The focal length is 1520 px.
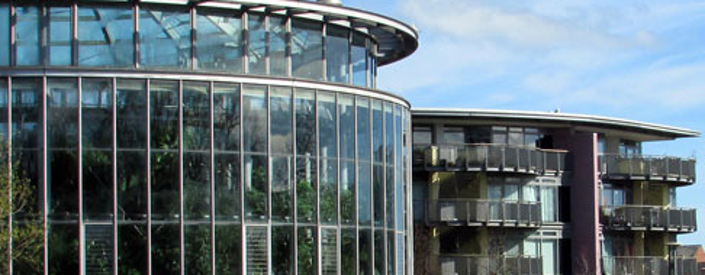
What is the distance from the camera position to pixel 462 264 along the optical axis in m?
67.9

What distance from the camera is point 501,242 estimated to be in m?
69.6

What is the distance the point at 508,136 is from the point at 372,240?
1120 inches

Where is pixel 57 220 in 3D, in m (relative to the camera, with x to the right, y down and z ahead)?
(-7.78, 2.20, 40.10)

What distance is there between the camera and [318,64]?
147 feet

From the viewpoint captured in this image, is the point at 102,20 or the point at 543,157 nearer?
the point at 102,20

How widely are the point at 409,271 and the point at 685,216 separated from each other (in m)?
31.3

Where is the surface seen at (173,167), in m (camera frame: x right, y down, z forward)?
(-4.82, 0.80, 40.87)

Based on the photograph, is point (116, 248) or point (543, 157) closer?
point (116, 248)

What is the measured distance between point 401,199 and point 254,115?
7.23m

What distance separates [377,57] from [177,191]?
1176cm

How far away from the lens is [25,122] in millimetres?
40201

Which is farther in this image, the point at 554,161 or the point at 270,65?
the point at 554,161

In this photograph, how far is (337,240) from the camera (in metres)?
43.6

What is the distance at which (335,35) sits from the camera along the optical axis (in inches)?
1802

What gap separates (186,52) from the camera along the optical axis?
1658 inches

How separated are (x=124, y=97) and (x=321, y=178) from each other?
6205 mm

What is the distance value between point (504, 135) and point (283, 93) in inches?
1210

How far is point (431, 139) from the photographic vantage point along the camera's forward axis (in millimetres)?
70608

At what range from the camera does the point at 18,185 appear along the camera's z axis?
35.0 meters

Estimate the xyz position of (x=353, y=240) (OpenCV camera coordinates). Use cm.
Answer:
(2, 302, 4415)
